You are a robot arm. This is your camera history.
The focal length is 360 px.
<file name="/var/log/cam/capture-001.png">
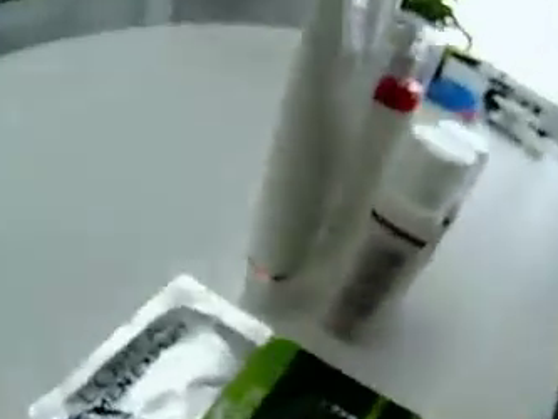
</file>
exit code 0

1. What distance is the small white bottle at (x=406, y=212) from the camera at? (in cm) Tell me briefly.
13.4cm or so.
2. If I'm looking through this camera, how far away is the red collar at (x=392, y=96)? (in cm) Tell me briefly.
15.5cm or so.
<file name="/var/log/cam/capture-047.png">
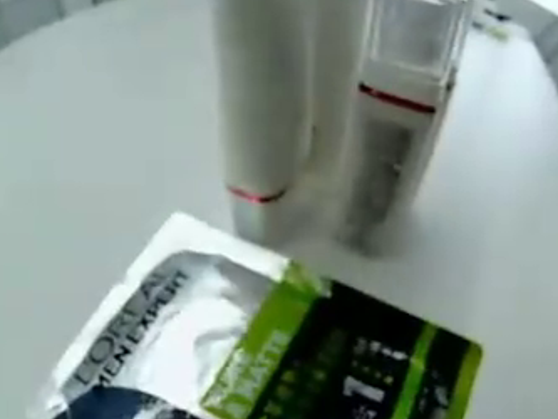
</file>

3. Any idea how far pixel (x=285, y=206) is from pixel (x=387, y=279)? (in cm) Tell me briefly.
Around 5.7cm, point to point.
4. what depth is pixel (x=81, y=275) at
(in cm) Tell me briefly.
Depth: 15.2cm.
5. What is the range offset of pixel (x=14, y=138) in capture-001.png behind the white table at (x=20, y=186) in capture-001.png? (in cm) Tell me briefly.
Around 6.4cm deeper.
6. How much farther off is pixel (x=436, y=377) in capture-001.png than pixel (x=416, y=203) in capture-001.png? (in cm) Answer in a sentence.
Depth difference is 4.5cm.
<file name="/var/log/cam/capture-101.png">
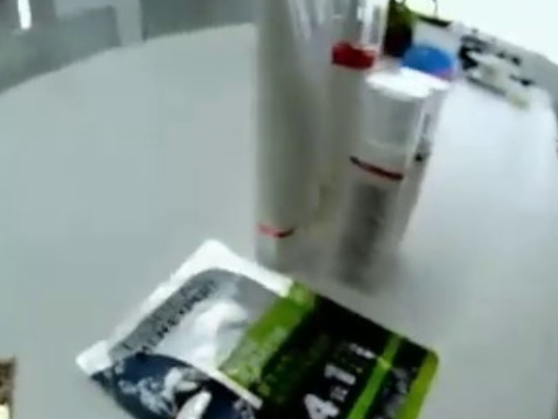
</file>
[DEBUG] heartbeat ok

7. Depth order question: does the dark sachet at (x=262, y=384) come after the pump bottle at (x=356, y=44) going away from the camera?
no
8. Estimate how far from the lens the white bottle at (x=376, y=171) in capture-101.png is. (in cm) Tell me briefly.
16.4cm, roughly.
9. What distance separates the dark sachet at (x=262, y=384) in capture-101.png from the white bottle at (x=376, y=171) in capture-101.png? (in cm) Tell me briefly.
Around 11.4cm, point to point.
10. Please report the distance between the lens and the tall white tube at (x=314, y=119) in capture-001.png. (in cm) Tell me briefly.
Roughly 12.2cm.
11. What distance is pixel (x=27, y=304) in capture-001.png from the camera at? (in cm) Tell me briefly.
Estimated at 16.1cm.
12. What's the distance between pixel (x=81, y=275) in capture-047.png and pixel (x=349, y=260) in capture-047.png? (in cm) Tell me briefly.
Estimated: 13.0cm.
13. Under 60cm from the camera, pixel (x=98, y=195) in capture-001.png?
yes
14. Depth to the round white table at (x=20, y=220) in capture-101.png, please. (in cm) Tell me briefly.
Maybe 25.4cm.
